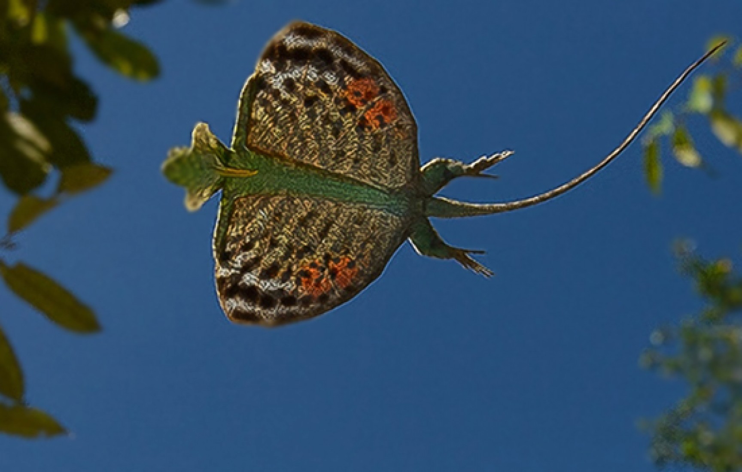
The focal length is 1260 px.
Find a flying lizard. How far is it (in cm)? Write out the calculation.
Position in the image: (327, 182)
Edges: (189, 209), (714, 49)
Size in the image = √((714 − 189)² + (209 − 49)²) = 549 px
Actual size ≈ 16.8 cm
Depth = focal length × actual size / size in the image = 1260 × 16.8 / 549 = 38.6 cm
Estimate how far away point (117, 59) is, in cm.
26.0
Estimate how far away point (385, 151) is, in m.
0.395
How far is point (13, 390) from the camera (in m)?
0.242
